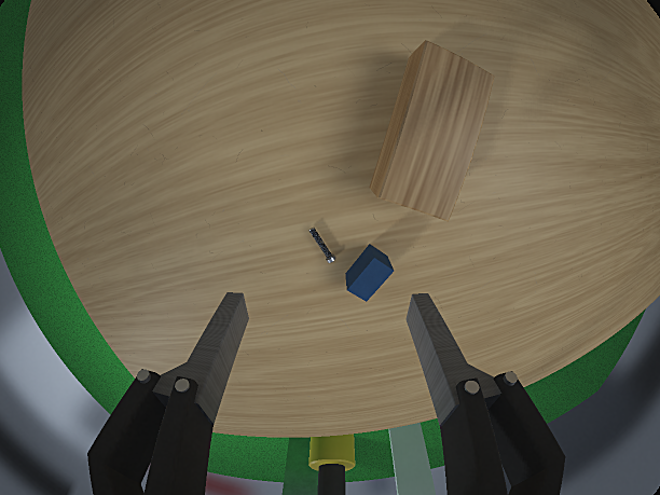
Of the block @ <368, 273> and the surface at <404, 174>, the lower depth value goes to the surface at <404, 174>.
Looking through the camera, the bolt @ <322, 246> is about 19.3 cm away.
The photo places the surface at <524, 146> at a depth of 16.0 cm.
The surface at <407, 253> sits 20.1 cm from the camera.
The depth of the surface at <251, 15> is 12.5 cm.
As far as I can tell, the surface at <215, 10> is 12.0 cm from the camera.
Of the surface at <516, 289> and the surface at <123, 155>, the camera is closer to the surface at <123, 155>.
